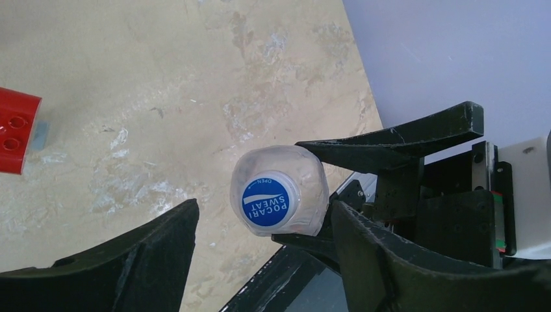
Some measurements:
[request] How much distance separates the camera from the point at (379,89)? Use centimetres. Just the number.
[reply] 72.1
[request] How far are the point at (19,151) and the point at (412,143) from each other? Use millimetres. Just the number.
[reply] 277
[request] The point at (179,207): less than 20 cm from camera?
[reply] Yes
